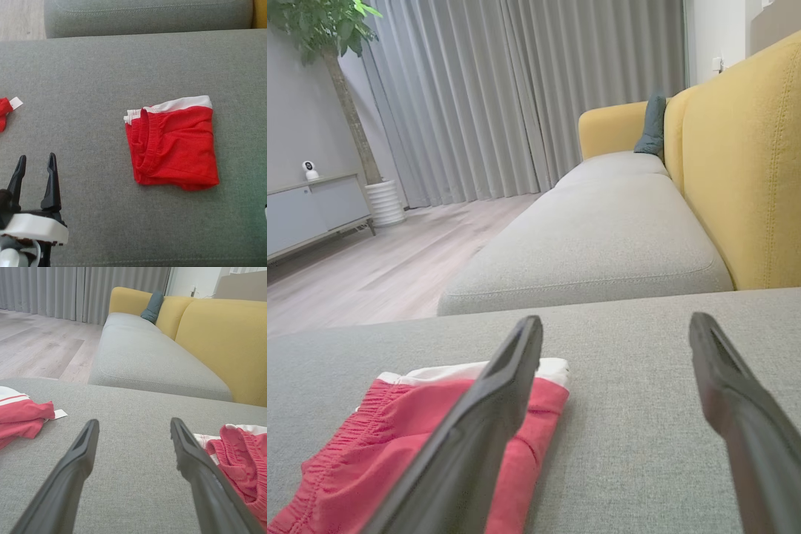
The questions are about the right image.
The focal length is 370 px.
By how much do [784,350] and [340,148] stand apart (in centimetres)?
391.2

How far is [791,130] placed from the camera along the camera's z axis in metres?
0.434

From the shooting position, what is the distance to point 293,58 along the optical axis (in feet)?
10.567

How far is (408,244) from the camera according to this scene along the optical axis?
9.162ft

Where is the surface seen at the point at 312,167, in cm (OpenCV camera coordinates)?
(-165.5, -74.7, 319.8)

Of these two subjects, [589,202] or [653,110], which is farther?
[653,110]

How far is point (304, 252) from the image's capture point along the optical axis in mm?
3187

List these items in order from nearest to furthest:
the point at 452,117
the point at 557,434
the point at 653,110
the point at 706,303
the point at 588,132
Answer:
the point at 557,434
the point at 706,303
the point at 653,110
the point at 588,132
the point at 452,117

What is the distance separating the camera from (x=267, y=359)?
1.760 feet

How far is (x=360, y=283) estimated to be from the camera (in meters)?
2.135

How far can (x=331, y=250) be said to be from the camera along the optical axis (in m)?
3.061

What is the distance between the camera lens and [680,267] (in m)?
0.612

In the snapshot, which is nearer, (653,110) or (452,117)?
(653,110)

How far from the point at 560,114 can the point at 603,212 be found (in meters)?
3.026

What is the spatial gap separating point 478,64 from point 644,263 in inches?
144.18

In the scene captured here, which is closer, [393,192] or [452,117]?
[393,192]

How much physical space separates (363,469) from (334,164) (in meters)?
3.725

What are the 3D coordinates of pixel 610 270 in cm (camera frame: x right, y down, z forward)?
(13.6, 0.5, 64.3)

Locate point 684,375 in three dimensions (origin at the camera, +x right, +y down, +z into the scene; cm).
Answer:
(12.2, 8.8, 27.7)

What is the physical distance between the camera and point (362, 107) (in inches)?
152.17

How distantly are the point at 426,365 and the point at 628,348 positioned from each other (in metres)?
0.207

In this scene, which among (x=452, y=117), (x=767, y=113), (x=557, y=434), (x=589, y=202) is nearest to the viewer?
(x=557, y=434)

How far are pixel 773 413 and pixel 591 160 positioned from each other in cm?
251.8
